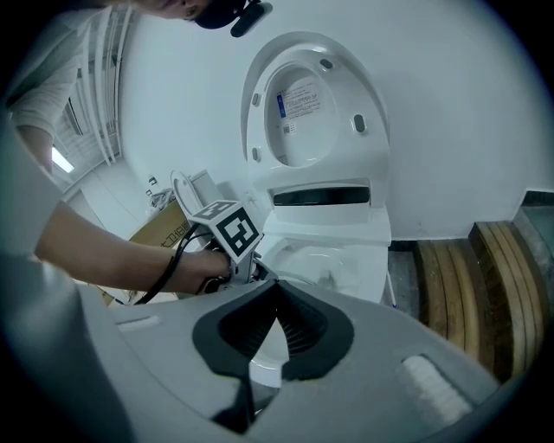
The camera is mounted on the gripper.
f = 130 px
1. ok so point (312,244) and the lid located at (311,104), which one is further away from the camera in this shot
Point (312,244).
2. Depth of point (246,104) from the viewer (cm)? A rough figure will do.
33 centimetres.
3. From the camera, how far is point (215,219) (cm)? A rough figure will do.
15 centimetres.
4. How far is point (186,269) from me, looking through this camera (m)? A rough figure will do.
0.14 metres.
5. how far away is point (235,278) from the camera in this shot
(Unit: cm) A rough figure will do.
17 centimetres.
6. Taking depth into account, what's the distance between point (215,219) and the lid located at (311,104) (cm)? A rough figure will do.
39 centimetres.
